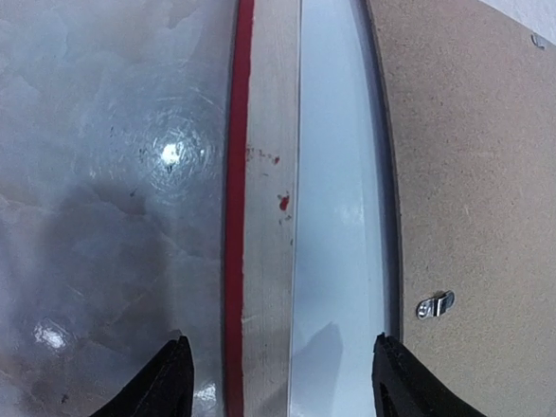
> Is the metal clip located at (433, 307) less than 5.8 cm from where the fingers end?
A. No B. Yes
A. No
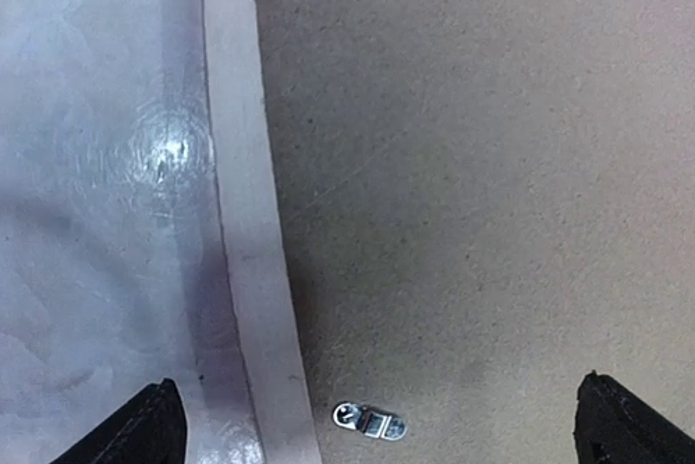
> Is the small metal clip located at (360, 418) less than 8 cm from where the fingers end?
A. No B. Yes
B. Yes
